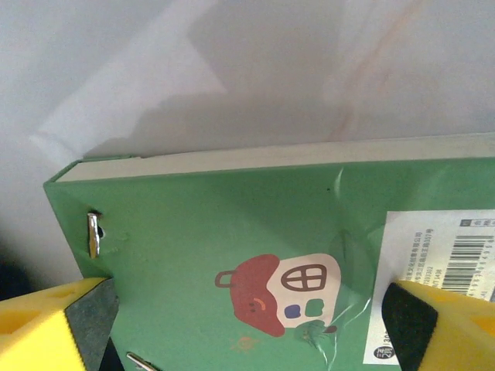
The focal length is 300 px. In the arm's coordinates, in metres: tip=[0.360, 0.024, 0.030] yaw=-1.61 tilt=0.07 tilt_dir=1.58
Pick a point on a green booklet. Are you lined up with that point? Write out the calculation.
Green booklet: pixel (233, 232)
Going straight down, the gripper lands at: (250, 294)
Gap right in the image ≈ -0.005 m
Gap up in the image ≈ 0.024 m
Image right, in the arm's axes = (cos(yaw), sin(yaw)) = (cos(-1.61), sin(-1.61)) = (-0.039, -0.999)
Image up, in the arm's axes = (-sin(yaw), cos(yaw)) = (0.999, -0.039)
Move = gap right * image right + gap up * image up = -0.005 * (-0.039, -0.999) + 0.024 * (0.999, -0.039) = (0.024, 0.004) m
Goal = tip + move = (0.360, 0.024) + (0.024, 0.004) = (0.384, 0.028) m
Length of the move = sqrt(0.024^2 + 0.004^2) = 0.024 m
Lined up (within 0.02 m)? 0.024 >= 0.02, so no
